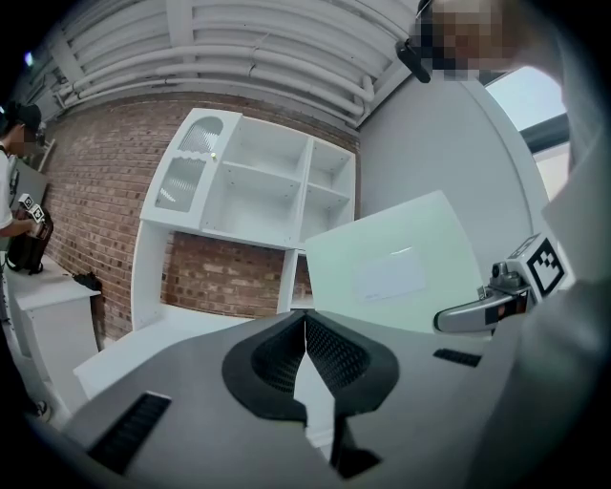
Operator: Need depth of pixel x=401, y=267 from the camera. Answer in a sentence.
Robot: The range from the camera to pixel x=401, y=267 is 166 millimeters.
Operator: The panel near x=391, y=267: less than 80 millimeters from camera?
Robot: No
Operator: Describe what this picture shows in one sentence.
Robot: A fisheye view past a black-tipped gripper shows a room with a white shelving unit against a brick wall, a pale green panel with a label on it, white ceiling pipes, and people at the left and right edges.
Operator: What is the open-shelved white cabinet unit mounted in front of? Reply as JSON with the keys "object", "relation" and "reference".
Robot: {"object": "white cabinet unit", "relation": "in front of", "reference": "brick wall"}
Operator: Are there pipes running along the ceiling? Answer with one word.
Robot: Yes
